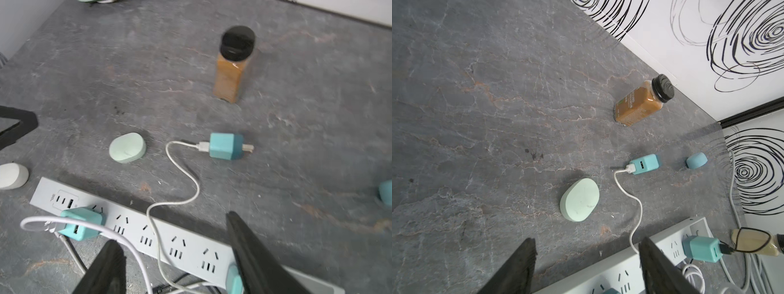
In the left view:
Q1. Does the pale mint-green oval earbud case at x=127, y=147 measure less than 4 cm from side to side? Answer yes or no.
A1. no

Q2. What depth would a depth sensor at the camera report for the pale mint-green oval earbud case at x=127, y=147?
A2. 32.9 cm

